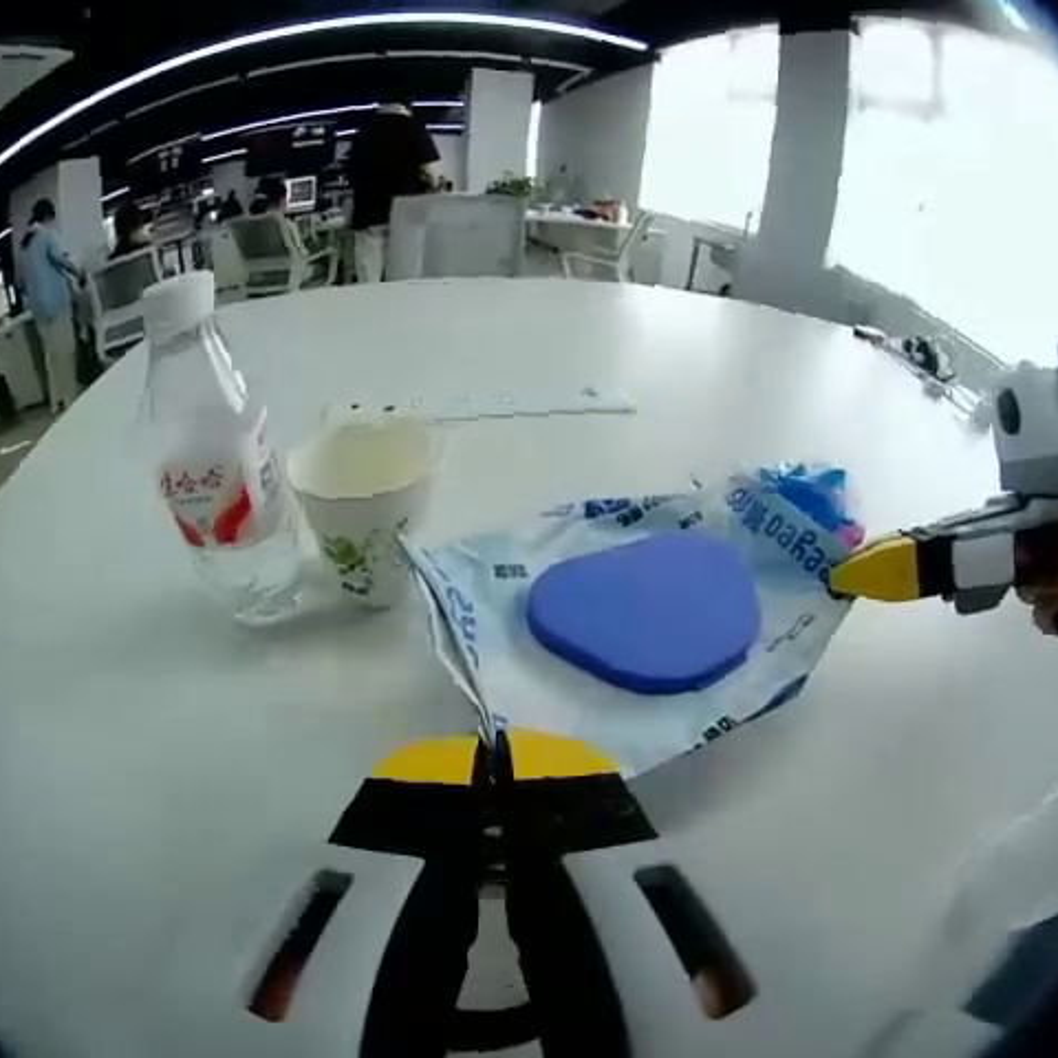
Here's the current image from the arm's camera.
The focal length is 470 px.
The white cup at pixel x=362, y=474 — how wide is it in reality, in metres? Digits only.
0.056
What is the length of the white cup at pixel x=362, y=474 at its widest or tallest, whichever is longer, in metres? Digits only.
0.079
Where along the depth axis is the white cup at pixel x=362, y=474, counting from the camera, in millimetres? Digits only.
216
